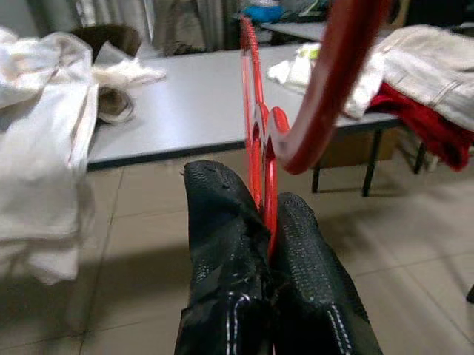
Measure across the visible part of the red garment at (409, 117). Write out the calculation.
Physical span ~ 16.7 cm
Edge pixels: (375, 96), (468, 154)
Span in the image = sqrt((468 - 375)**2 + (154 - 96)**2) = 110 px
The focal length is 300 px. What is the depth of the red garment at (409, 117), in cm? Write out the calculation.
Distance = focal length * physical span / span in the image = 300 * 16.7 / 110 = 45.5 cm
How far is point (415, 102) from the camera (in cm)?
45.9
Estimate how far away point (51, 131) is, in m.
0.40
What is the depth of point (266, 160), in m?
0.09
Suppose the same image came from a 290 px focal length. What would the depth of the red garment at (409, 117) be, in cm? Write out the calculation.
Distance = focal length * physical span / span in the image = 290 * 16.7 / 110 = 44.0 cm
